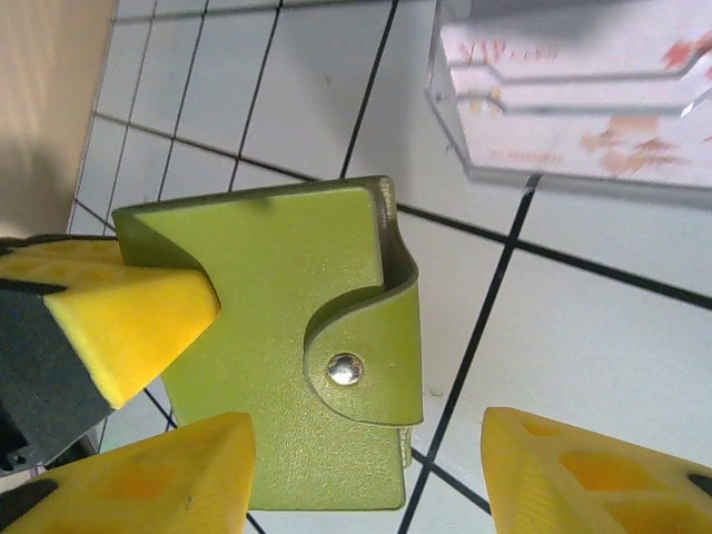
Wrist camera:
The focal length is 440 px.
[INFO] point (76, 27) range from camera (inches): 20.6
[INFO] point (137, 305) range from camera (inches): 4.5
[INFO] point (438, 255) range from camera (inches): 7.6
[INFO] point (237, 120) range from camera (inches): 11.9
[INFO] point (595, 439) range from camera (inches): 2.8
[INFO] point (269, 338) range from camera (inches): 5.0
